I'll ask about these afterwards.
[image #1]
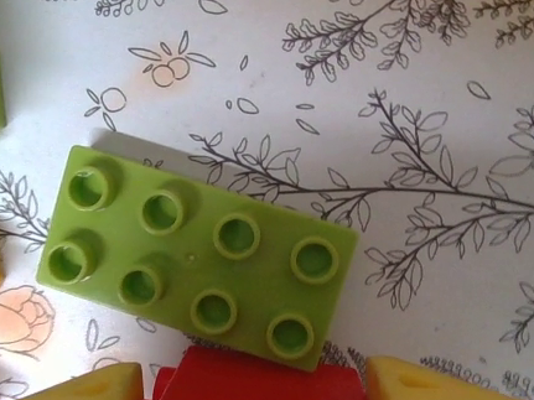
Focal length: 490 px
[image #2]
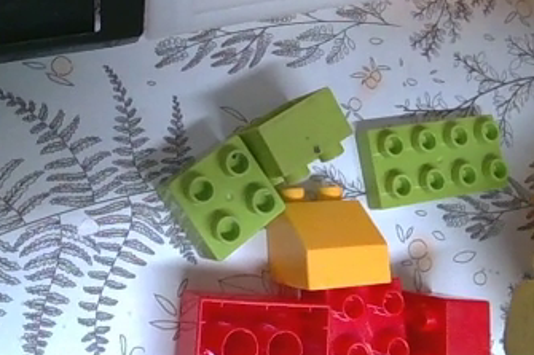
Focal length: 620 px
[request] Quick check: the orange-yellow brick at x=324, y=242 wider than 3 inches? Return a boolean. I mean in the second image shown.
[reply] false
